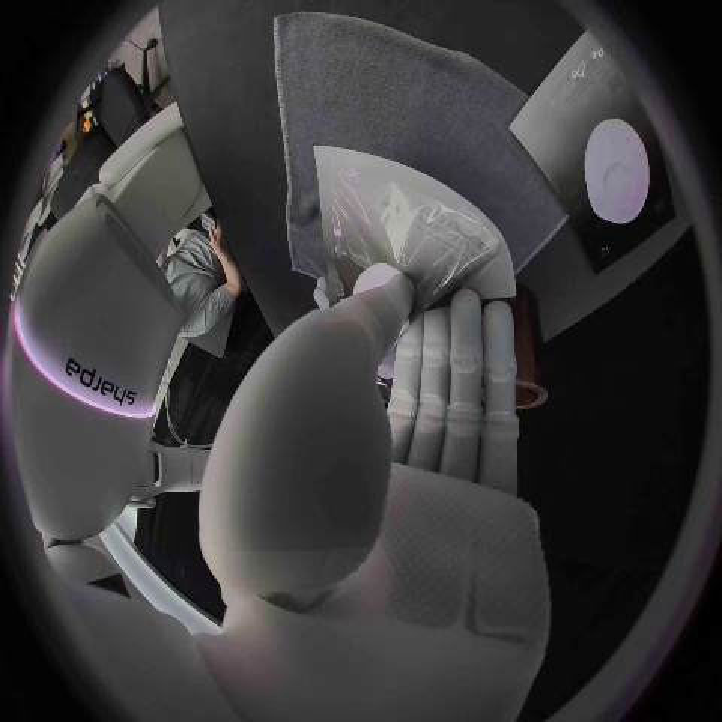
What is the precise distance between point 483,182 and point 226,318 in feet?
4.62

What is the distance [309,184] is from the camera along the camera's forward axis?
20.5 cm

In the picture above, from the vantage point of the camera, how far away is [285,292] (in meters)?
0.44

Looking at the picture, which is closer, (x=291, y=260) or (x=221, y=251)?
(x=291, y=260)

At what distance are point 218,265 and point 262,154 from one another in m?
1.10

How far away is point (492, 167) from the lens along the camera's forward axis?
0.13m

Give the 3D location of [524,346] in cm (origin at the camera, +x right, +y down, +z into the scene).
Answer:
(17.2, -1.3, 17.7)

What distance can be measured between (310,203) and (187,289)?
1035 millimetres

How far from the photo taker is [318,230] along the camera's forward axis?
258mm

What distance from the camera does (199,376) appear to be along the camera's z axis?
4.294ft

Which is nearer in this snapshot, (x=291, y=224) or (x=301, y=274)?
(x=291, y=224)

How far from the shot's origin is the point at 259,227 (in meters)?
0.29

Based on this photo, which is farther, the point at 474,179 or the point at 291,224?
the point at 291,224

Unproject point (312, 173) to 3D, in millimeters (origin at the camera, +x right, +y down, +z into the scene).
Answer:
(-60, -175, 193)

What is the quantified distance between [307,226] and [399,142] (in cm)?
15.4

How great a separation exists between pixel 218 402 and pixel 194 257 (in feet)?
2.72

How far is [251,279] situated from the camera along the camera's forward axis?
43.5 centimetres

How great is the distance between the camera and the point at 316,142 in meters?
0.16

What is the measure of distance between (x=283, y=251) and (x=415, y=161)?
10.16 inches

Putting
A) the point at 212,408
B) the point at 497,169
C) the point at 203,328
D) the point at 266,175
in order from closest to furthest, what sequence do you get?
the point at 497,169, the point at 266,175, the point at 203,328, the point at 212,408

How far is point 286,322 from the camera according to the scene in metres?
0.57

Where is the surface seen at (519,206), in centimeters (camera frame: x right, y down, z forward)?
(15.1, -12.0, 13.9)

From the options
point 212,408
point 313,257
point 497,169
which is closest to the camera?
point 497,169
